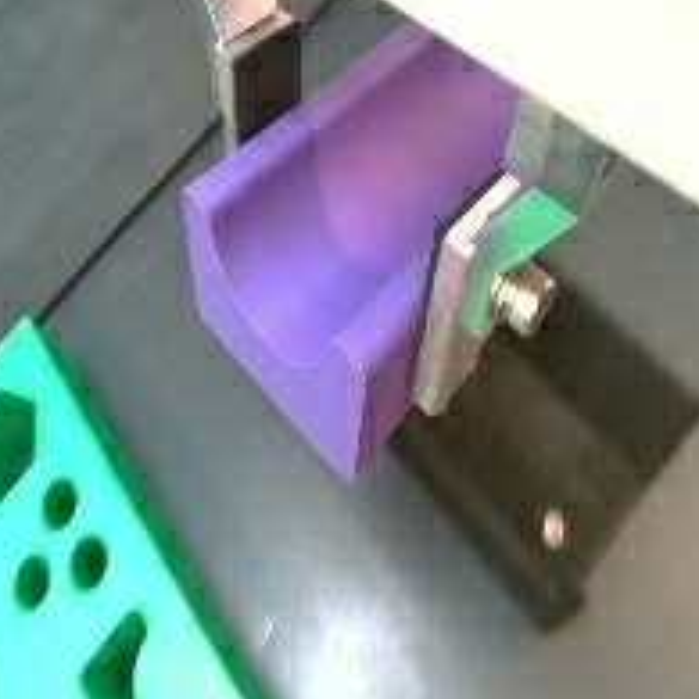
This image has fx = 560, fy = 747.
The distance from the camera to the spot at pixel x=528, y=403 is 12.1in.
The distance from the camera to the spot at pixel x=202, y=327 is 14.2in.
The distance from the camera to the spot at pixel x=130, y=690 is 11.0in.
